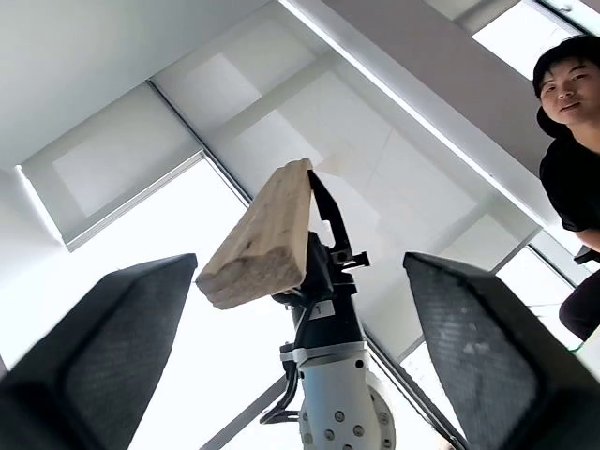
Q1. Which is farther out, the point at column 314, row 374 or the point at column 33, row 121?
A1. point at column 33, row 121

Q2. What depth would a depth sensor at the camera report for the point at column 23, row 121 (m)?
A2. 1.34

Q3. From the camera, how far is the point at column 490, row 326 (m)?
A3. 0.06

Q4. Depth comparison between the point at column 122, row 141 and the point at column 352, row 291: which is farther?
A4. point at column 122, row 141

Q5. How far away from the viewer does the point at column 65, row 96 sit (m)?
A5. 1.36

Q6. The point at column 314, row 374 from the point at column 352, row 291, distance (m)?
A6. 0.06

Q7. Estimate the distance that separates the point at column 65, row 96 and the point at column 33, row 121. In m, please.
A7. 0.20

